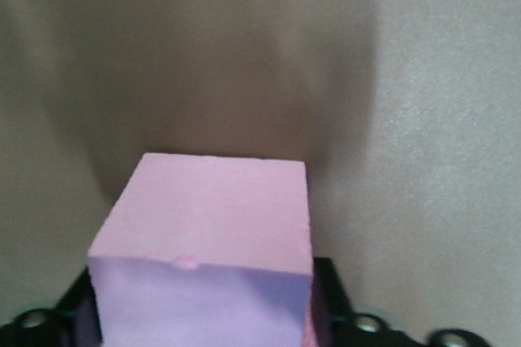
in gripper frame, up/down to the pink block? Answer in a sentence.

In the tool frame, the up-or-down offset from the tool line to the pink block is 0.029 metres up.

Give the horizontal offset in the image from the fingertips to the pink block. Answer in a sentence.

The lateral shift required before the jaws line up with the pink block is 0.001 metres left.

